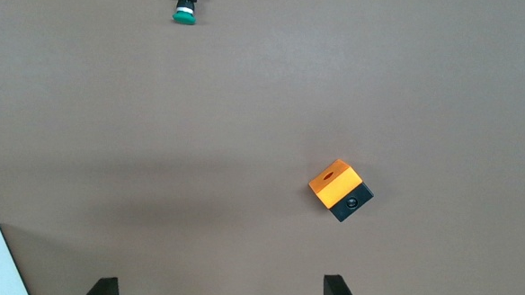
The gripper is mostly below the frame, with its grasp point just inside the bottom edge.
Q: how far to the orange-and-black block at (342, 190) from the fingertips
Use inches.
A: About 17.3 in.
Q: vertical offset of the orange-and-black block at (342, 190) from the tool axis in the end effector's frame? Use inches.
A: Down 1.7 in.
